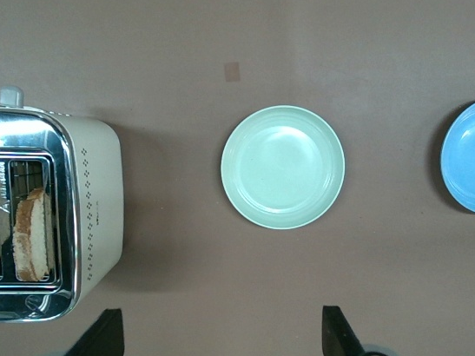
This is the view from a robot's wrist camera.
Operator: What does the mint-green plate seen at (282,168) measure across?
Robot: That'd be about 20.0 centimetres.
